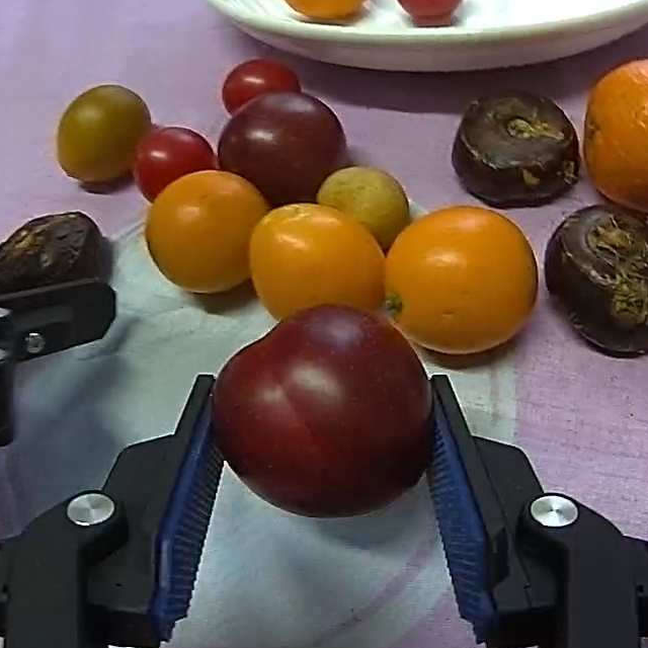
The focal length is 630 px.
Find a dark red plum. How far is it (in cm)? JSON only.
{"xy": [327, 412], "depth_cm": 9.7}
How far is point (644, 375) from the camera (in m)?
0.144
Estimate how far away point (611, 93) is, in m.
0.167
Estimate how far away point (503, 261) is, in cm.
14.4
